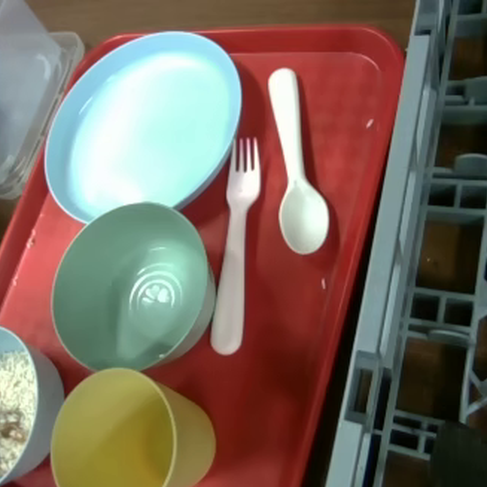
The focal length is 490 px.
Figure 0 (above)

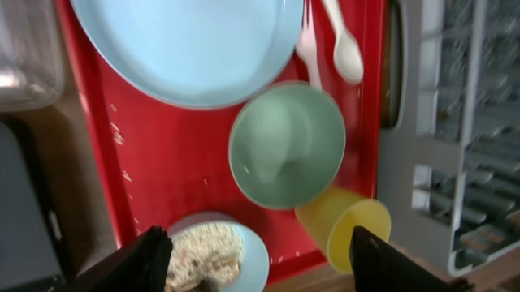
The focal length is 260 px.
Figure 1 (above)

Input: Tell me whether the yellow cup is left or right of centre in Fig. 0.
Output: left
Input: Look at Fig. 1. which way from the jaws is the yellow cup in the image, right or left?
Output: right
